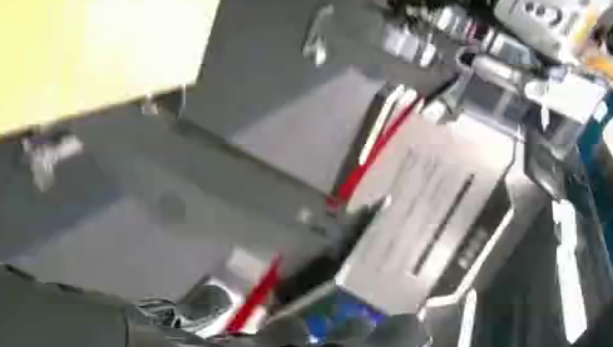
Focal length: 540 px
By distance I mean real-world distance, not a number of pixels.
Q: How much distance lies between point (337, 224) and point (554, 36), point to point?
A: ~113 centimeters
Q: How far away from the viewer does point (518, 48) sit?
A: ~220 centimeters
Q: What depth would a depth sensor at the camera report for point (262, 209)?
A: ~158 centimeters
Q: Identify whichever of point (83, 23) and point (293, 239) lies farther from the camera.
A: point (293, 239)
